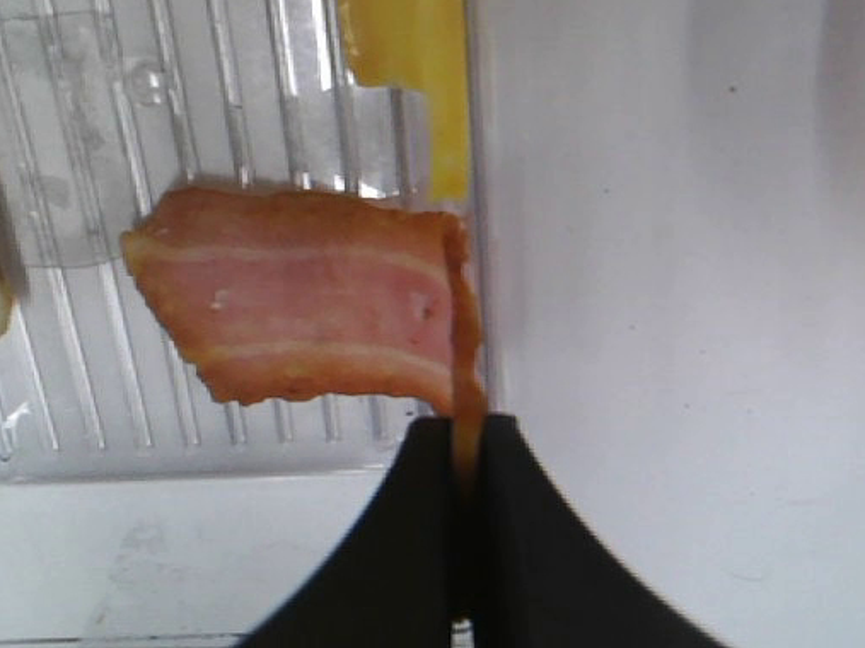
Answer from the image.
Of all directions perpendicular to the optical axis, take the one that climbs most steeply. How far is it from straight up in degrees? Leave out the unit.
65
